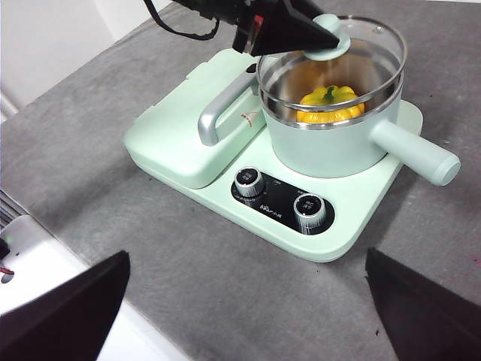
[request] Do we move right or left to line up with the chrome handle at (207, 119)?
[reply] Left
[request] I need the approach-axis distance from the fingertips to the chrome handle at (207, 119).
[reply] Around 31.5 centimeters
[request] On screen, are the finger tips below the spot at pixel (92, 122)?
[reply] Yes
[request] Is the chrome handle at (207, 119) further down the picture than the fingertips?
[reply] No
